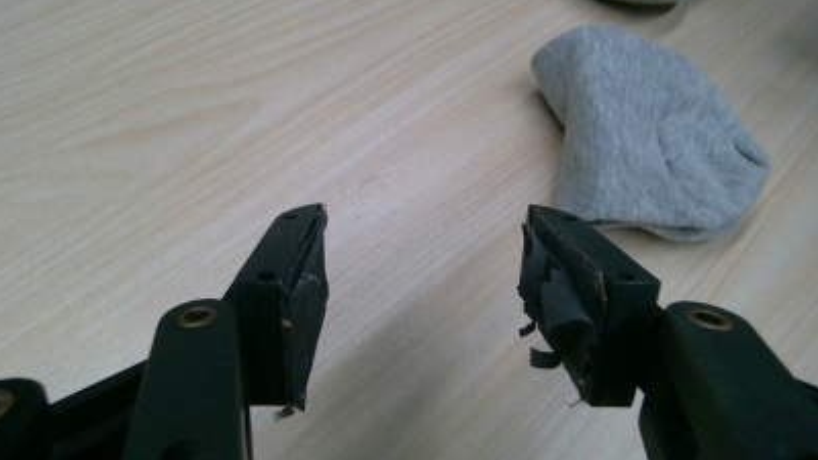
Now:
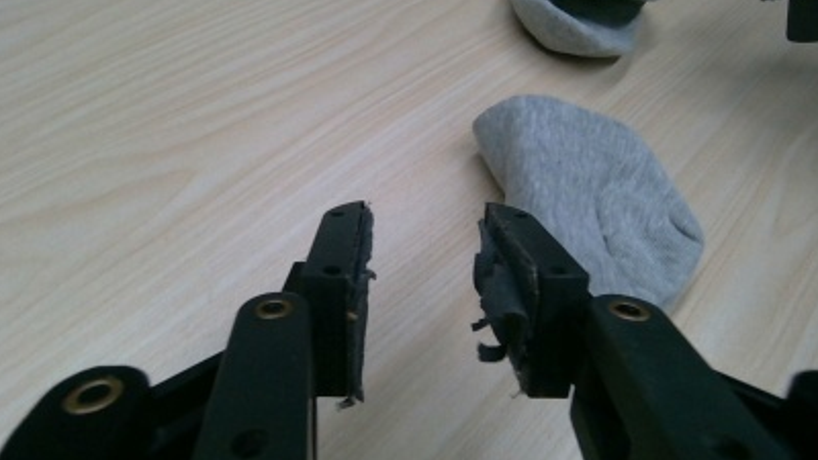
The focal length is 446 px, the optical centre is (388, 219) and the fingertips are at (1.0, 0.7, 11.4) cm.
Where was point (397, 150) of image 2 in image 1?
[455, 86]
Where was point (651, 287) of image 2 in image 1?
[715, 207]
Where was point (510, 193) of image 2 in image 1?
[573, 119]
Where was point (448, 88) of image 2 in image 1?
[503, 32]
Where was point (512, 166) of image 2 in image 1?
[575, 92]
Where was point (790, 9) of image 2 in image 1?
out of view
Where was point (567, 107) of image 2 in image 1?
[630, 38]
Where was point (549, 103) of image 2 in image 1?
[611, 33]
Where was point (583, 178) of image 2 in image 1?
[646, 106]
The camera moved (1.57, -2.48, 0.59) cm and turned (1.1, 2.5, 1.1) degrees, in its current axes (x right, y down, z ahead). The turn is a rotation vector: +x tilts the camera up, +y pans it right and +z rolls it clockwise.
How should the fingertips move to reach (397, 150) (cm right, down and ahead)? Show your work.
Match in image 1: (455, 86)
Lens distortion: small
Without the rotation = (455, 86) rotated by (-1.1, -2.5, -1.1) degrees = (432, 95)
Shift in y = 95 - 150 = -55 px
Pixels from centre = 95 - 219 = -124 px
Depth = (focal length * move down - pixels from centre * move ahead) / shift = (446 * (-2.48) - (-124) * 0.59) / (-55) = (-1106.08 - (-73.16)) / (-55) = -1032.92 / (-55) = 18.8 cm
Right of the camera = (x - centre x) * depth / focal length = (397 - 388) * 18.8 / 446 = 0.4 cm
Down from the camera = (y - centre y) * depth / focal length = (150 - 219) * 18.8 / 446 = -2.9 cm
From the fingertips = (right, down, depth) - fingertips = (0.4, -2.9, 18.8) - (1.0, 0.7, 11.4) = (-0.6, -3.6, 7.4) cm
Would closing now pinch that exact spot? no
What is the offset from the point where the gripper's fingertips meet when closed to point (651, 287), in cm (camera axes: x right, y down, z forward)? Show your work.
Match in image 1: (715, 207)
Lens distortion: small
Without the rotation = (715, 207) rotated by (-1.1, -2.5, -1.1) degrees = (686, 210)
Shift in y = 210 - 287 = -77 px
Pixels from centre = 210 - 219 = -9 px
Depth = (focal length * move down - pixels from centre * move ahead) / shift = (446 * (-2.48) - (-9) * 0.59) / (-77) = (-1106.08 - (-5.31)) / (-77) = -1100.77 / (-77) = 14.3 cm
Right of the camera = (x - centre x) * depth / focal length = (651 - 388) * 14.3 / 446 = 8.4 cm
Down from the camera = (y - centre y) * depth / focal length = (287 - 219) * 14.3 / 446 = 2.2 cm
From the fingertips = (right, down, depth) - fingertips = (8.4, 2.2, 14.3) - (1.0, 0.7, 11.4) = (7.4, 1.5, 2.9) cm
Would closing now pinch that exact spot? no
